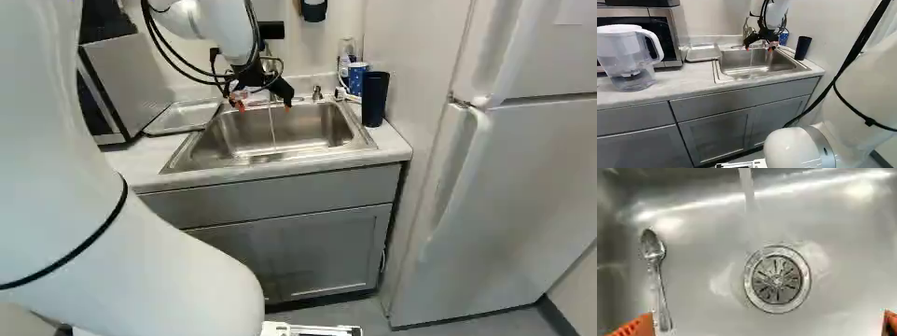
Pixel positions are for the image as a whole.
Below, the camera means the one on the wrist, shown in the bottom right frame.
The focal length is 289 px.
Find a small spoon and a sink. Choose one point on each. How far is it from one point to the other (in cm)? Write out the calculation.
Small spoon: pixel (658, 278), depth ≈ 48.7 cm
Sink: pixel (852, 278), depth ≈ 48.1 cm
Offset across the image ≈ 32.7 cm
Depth offset = 48.7 - 48.1 = 0.6 cm
Distance = √(offset across the image² + depth offset²) = √(32.7² + 0.6²) = 32.7 cm
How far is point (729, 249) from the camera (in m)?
0.499
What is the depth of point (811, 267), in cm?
49.1
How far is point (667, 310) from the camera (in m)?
0.482
